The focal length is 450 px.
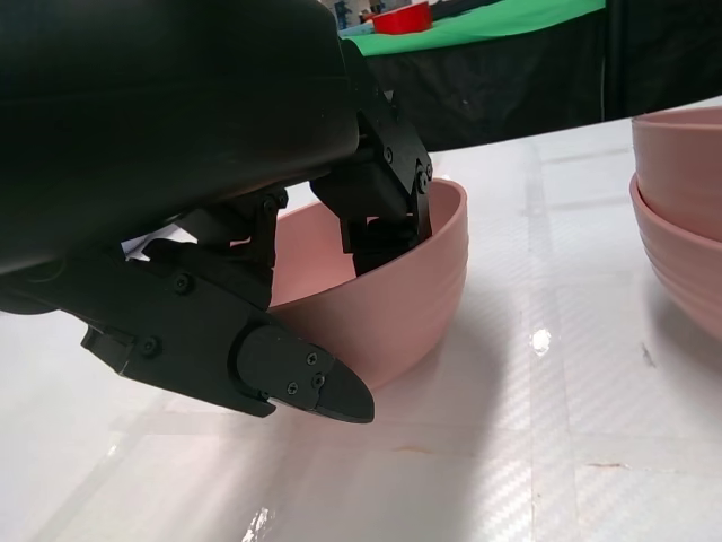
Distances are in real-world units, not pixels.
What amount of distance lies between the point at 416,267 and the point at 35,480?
19.8cm

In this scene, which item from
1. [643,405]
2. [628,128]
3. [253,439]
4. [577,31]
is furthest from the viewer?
[577,31]

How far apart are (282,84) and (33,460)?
0.759 feet

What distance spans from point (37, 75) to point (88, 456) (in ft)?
0.675

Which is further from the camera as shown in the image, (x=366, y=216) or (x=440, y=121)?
(x=440, y=121)

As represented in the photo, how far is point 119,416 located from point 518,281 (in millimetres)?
212

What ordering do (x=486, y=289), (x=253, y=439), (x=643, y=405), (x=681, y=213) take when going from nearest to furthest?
(x=681, y=213) < (x=643, y=405) < (x=253, y=439) < (x=486, y=289)

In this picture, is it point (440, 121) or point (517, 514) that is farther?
point (440, 121)

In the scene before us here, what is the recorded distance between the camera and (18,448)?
220mm

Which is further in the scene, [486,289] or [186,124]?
[486,289]

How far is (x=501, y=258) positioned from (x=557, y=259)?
1.18 inches

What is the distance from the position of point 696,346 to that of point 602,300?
1.65 inches

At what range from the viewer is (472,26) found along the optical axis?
63.0 cm

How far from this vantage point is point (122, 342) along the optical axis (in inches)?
3.16

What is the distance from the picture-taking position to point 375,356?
0.141m

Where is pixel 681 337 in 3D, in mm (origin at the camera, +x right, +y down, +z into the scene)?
(120, 25, 168)

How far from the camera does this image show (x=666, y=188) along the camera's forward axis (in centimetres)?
12.4

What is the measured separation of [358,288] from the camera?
12.5 cm

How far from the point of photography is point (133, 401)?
0.749 ft

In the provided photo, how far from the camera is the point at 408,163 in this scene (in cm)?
12.4

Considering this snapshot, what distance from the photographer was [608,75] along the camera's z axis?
594 mm

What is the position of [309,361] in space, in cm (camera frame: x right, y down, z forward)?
(-1.4, 2.2, 10.8)

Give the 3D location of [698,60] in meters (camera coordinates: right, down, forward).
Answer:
(0.420, -0.267, 0.560)
